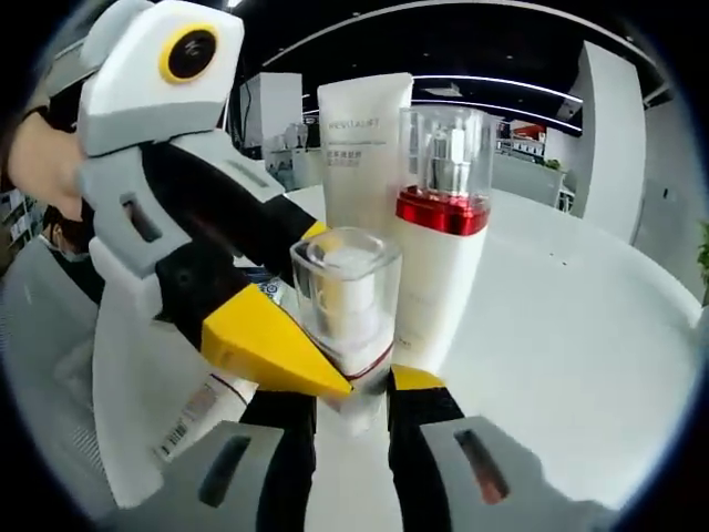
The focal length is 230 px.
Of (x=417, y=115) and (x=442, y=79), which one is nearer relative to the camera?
(x=417, y=115)

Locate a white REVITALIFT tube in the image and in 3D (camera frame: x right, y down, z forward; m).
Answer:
(360, 144), at (0.004, -0.061, 0.107)

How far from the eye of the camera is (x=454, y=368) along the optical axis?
15.5 centimetres

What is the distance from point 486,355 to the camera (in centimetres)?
16.1

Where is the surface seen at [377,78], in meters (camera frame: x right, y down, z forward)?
(0.012, -0.093, 0.088)

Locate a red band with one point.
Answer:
(441, 213)

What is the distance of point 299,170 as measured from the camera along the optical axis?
3.45 meters

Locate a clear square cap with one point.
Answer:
[346, 297]

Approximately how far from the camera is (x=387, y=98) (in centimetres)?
9.1

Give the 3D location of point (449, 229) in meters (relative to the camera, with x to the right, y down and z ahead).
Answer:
(0.037, -0.013, 0.082)

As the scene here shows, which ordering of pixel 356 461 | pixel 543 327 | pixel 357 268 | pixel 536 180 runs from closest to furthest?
1. pixel 357 268
2. pixel 356 461
3. pixel 543 327
4. pixel 536 180

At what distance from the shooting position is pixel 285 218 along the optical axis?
9.4cm

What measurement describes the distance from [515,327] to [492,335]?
0.03 meters

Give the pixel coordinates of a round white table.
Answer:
[576,321]

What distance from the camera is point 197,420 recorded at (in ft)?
0.29

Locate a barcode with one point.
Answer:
(177, 433)

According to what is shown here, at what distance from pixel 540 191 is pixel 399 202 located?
103.6cm

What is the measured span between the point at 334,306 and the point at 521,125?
19.403 feet

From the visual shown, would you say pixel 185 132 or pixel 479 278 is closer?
pixel 185 132

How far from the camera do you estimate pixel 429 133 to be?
8.2 cm

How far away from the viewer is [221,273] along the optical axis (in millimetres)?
58

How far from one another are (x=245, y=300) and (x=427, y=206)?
0.237 ft
